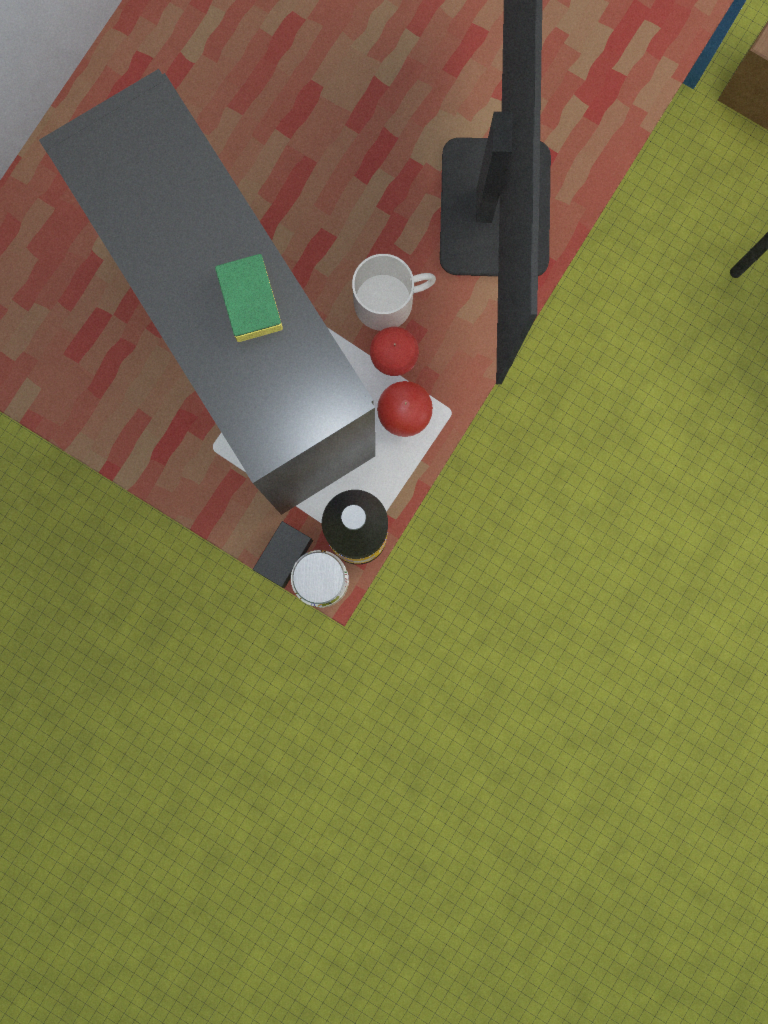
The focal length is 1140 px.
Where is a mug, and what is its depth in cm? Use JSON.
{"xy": [385, 291], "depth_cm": 177.5}
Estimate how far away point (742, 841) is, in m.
2.597
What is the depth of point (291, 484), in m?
1.528
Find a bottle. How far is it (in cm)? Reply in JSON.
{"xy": [355, 526], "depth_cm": 143.1}
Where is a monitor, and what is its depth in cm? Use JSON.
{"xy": [508, 181], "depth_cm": 155.9}
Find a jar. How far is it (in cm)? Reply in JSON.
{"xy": [319, 578], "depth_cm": 163.1}
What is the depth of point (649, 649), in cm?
263.8
